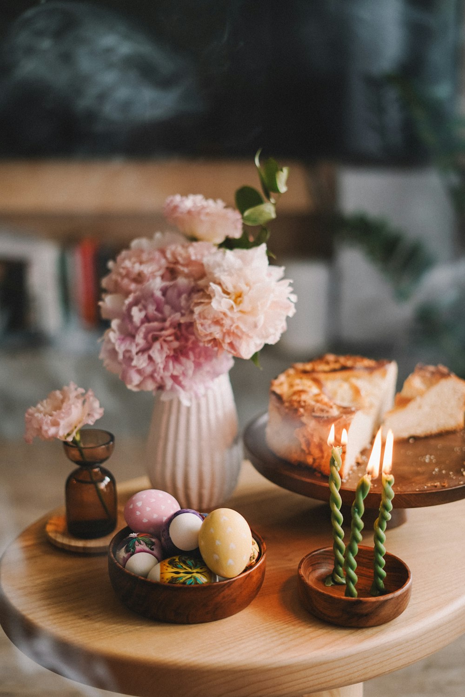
Q1. Quick one: the green twisted candle @ 336,519 or the white ceramic vase @ 196,448, which is farther out from the camera?
A1. white ceramic vase

Q2. distance camera the pink peony bouquet @ 196,293
Use cm.
A2. 93.0

Q3. How far is the spot at 242,555 from me, looking through this camera? Use cm.
A3. 83.1

Q4. Checking: how far is the spot at 180,206 from my camera right now? Use cm.
A4. 95.4

Q5. Less than 50 cm between the lens and the small brown glass vase @ 90,486?
A5. no

